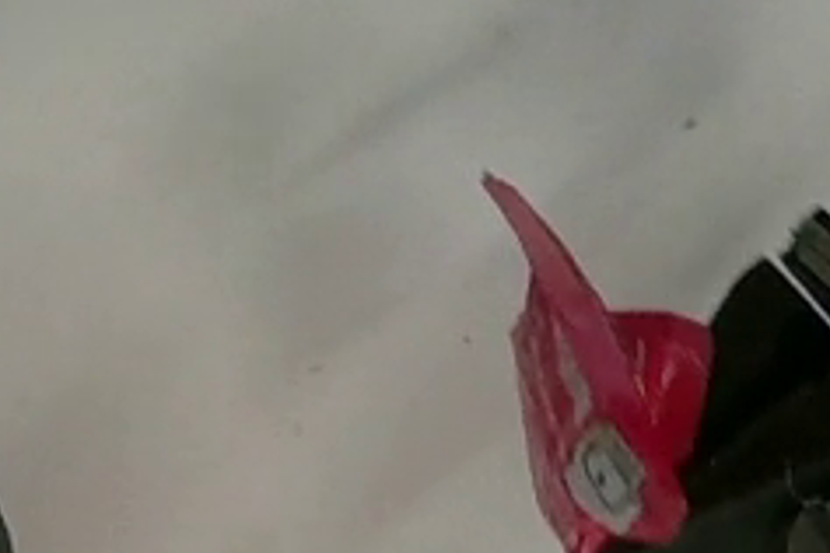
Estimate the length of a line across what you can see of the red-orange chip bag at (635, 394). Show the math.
Real span ~ 4.5 cm
Opposite edges: (521, 413), (705, 384)
Span in the image = sqrt((705 - 521)**2 + (413 - 384)**2) = 186 px
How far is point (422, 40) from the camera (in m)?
0.422
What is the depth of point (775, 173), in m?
0.563
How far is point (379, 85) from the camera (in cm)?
41.4
